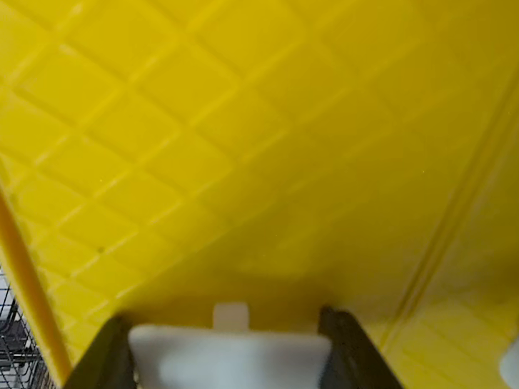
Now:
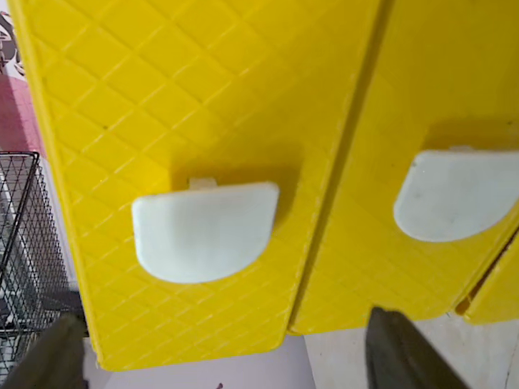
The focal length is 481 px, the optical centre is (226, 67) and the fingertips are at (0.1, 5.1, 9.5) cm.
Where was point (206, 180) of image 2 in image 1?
[236, 308]
